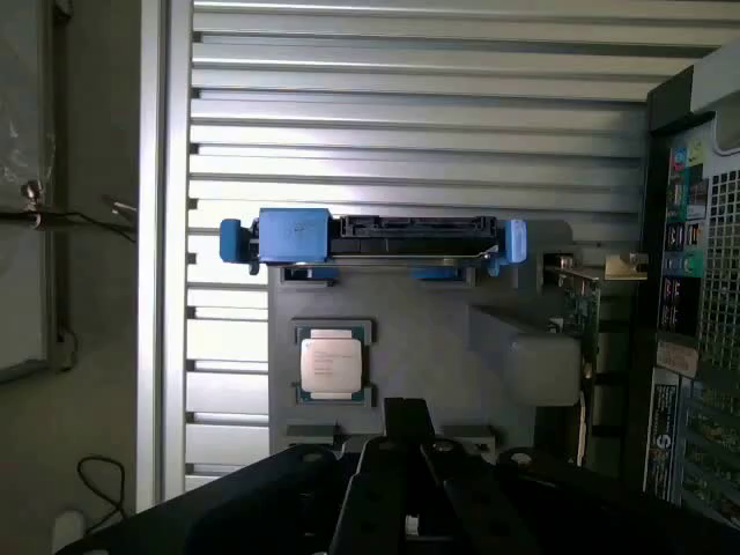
Input: Which is closer to where the photo was taken from, the metal bracket @ column 626, row 267 or the silver processor @ column 333, row 362? Tell me briefly.
Output: Going with the metal bracket.
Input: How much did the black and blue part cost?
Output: Can't tell from a photo.
Input: In this photo, does the spot @ column 295, row 235 lie less than 10 cm from the point the shot was taken from?
Output: no
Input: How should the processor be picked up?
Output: Hold it gently by its edges and avoid touching the contacts underneath.
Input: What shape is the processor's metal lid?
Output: It is roughly square with slightly rounded corners.
